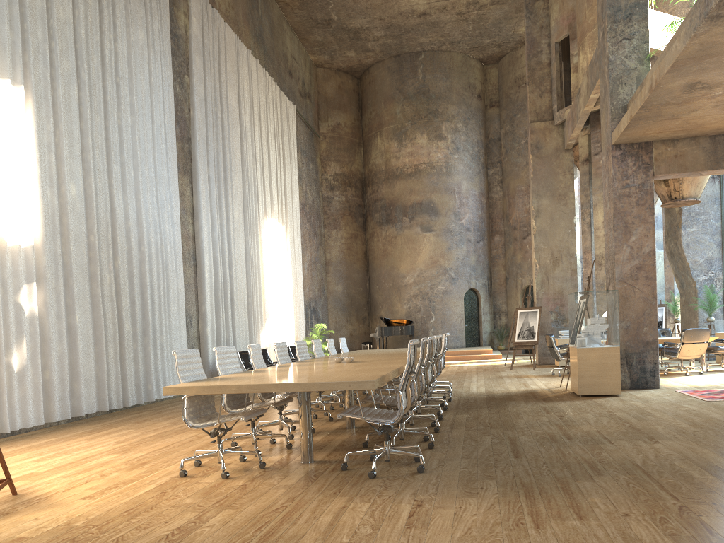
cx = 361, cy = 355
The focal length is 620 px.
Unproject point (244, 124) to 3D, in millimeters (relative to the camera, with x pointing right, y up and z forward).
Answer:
(-2996, 5908, 15910)

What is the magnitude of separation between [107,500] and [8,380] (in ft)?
13.7

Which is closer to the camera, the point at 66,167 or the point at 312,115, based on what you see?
the point at 66,167

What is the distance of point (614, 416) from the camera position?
7168 mm

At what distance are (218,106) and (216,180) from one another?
1754 mm

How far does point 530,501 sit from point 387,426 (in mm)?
1399

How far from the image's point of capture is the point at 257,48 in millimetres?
17533

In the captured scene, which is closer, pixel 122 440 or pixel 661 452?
pixel 661 452

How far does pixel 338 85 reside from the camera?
24725 mm

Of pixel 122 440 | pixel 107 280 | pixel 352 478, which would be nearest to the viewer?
pixel 352 478

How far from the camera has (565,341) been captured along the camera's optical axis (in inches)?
611

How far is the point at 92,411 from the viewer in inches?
362

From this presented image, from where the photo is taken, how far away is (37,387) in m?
8.04

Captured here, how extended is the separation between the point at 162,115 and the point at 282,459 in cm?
868

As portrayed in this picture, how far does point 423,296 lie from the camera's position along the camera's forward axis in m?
23.7

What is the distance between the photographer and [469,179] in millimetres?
23919

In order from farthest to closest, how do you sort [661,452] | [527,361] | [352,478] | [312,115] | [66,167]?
1. [312,115]
2. [527,361]
3. [66,167]
4. [661,452]
5. [352,478]

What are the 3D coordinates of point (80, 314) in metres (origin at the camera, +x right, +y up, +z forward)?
(-4.08, 0.60, 9.03)

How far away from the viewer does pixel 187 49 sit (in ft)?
43.2

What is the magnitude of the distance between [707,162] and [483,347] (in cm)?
1423

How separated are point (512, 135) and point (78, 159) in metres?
18.7

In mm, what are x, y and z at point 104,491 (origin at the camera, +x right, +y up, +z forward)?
(-1929, -1014, 4652)
